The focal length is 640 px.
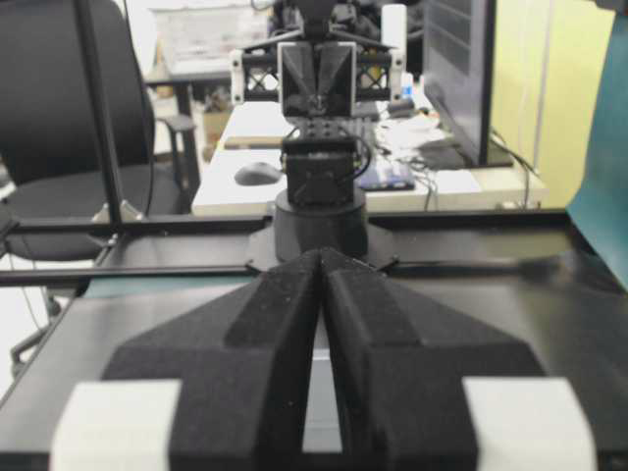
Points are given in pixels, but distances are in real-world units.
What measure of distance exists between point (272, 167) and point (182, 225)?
36.7cm

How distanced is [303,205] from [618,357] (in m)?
0.344

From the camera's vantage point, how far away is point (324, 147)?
651 mm

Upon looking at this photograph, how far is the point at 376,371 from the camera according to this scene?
0.262 ft

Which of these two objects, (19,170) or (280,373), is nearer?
(280,373)

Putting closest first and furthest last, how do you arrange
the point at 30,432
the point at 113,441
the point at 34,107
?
1. the point at 113,441
2. the point at 30,432
3. the point at 34,107

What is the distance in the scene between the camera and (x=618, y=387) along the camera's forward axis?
1.875ft

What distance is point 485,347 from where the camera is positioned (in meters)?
0.083

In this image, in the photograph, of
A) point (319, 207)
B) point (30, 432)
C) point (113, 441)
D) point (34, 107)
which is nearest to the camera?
point (113, 441)

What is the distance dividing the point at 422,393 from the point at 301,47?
1.603 feet

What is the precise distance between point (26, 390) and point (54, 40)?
1288mm

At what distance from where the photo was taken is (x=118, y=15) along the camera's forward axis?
5.379 feet

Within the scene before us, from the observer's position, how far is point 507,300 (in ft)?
2.268

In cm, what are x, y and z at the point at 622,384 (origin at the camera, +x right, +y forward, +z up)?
(28.2, 57.4, -12.6)

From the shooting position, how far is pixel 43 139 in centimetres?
165.2

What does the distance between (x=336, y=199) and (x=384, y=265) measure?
0.101 metres

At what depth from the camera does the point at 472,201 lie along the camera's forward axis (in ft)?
3.675

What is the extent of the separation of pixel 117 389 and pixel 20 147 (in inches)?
68.82

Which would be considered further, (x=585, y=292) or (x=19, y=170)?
(x=19, y=170)

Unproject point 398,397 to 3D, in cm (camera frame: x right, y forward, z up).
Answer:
(1.1, 7.8, -1.9)

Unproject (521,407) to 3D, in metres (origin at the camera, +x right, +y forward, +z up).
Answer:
(0.026, 0.077, -0.020)

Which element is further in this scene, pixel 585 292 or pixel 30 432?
pixel 585 292

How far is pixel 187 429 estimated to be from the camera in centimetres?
7.7
